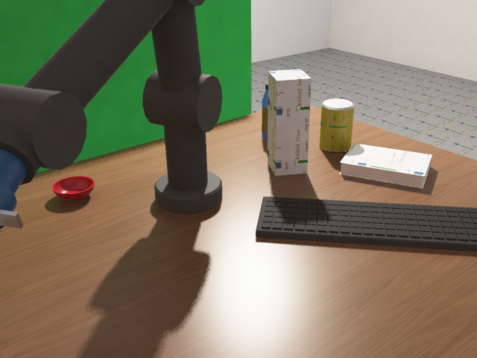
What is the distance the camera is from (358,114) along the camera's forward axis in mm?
3628

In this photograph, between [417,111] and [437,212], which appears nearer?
[437,212]

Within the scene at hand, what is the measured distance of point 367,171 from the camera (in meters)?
1.125

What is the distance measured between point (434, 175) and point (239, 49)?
806 mm

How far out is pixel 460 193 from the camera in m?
1.065

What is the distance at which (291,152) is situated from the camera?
113.1cm

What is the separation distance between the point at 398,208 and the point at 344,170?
19.1cm

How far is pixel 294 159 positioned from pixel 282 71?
0.186 metres

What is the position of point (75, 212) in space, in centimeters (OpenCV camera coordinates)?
(-30.5, 6.4, 101.6)

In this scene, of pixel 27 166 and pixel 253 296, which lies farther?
pixel 253 296

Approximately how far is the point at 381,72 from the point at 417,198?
12.349 feet

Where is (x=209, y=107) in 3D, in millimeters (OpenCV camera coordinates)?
(-51, -126, 957)

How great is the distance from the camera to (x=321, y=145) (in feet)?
4.159

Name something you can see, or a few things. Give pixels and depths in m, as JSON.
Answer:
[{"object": "can", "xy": [336, 125], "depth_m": 1.222}, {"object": "bowl", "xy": [73, 187], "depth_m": 1.097}]

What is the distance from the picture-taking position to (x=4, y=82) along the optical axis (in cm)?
129.8

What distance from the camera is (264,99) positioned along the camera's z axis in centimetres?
130.1

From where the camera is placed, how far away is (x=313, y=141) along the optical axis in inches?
52.14

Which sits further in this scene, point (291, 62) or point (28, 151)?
point (291, 62)
